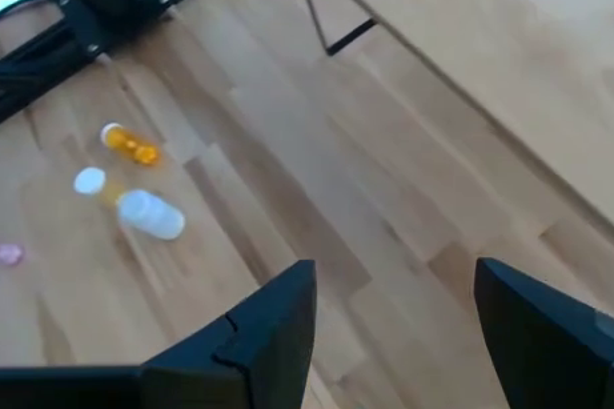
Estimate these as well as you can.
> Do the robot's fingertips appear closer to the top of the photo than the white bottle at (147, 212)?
No.
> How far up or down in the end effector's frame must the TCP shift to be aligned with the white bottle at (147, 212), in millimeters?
Move the gripper 92 millimeters down.
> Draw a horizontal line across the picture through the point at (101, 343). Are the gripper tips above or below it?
The gripper tips appear above the point at (101, 343) in the picture.
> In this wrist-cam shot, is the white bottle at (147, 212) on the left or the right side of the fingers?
For the white bottle at (147, 212), it's left.
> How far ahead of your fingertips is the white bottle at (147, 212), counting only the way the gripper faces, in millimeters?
The white bottle at (147, 212): 267 millimeters.
